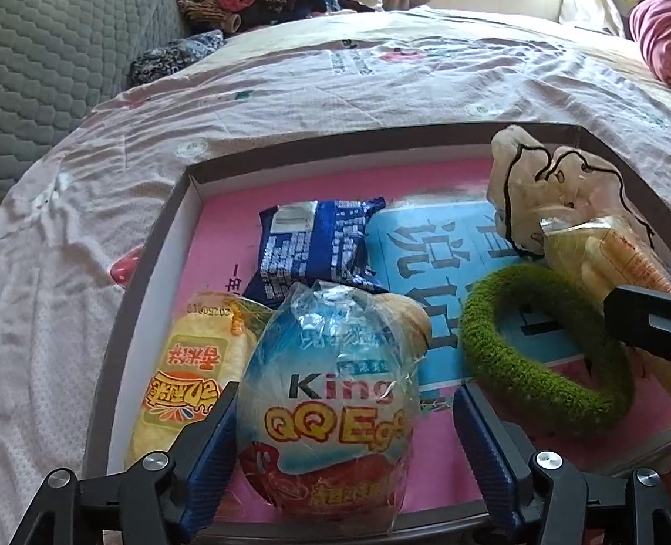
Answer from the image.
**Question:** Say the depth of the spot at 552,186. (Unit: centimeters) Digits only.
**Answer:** 14.7

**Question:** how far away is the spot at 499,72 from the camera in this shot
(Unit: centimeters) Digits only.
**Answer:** 36.3

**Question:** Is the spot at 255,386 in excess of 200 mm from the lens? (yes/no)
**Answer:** no

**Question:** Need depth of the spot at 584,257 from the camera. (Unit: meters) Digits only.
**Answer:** 0.117

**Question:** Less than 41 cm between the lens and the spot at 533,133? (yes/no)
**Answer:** yes

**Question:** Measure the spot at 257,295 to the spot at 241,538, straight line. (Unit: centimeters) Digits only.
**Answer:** 10.6

